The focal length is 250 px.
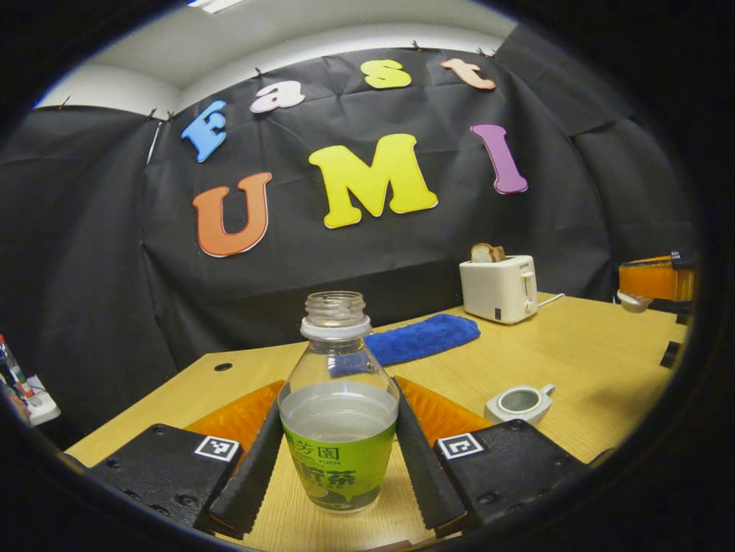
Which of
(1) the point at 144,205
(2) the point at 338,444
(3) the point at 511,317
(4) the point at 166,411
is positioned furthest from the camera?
(1) the point at 144,205

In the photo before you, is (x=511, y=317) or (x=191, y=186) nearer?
(x=511, y=317)

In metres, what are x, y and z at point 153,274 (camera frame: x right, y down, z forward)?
(-0.724, -0.009, 0.601)

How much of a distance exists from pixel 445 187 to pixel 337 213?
13.13 inches

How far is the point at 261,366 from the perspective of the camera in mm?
488

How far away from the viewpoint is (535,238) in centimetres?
65.0

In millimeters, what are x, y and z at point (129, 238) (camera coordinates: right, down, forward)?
(-814, -158, 538)

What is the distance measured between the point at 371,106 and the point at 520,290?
2.517 ft

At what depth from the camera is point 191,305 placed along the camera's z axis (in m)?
0.630

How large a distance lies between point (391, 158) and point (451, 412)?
722mm

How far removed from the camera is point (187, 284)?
61.9cm

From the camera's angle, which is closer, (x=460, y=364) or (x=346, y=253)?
(x=460, y=364)

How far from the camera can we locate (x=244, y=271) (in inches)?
25.02

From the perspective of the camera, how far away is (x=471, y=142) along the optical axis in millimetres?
654

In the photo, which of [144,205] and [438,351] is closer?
[438,351]

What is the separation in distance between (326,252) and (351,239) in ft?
0.253

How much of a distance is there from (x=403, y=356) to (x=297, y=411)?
1.182 feet

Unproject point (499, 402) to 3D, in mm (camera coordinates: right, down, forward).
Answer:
(127, 128, 174)

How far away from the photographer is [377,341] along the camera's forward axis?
1.604 feet

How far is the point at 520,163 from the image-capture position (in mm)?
638

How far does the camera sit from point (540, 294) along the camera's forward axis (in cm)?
64.3

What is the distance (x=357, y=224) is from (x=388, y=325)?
12.79 inches

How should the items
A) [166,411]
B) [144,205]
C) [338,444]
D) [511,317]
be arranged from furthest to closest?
1. [144,205]
2. [511,317]
3. [166,411]
4. [338,444]
